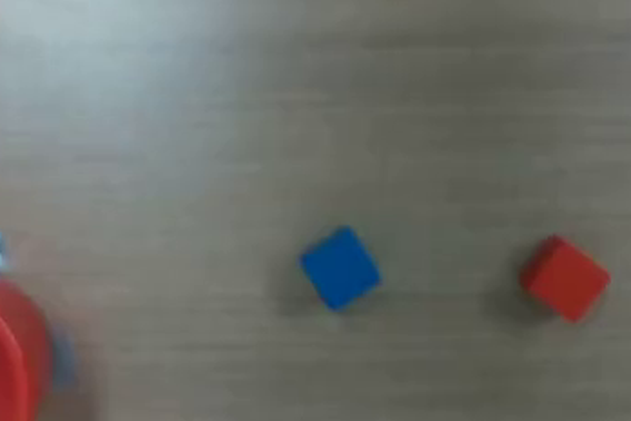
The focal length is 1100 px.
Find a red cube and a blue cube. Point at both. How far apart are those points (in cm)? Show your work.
Red cube: pixel (564, 278), depth ≈ 45.6 cm
Blue cube: pixel (339, 265), depth ≈ 45.4 cm
Offset in the image plane ≈ 9.3 cm
Depth offset = 45.6 − 45.4 = 0.2 cm
Straight-line distance = √(offset in the image plane² + depth offset²) = √(9.3² + 0.2²) = 9.3 cm
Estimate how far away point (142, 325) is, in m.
0.48
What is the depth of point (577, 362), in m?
0.49
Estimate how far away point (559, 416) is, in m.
0.49
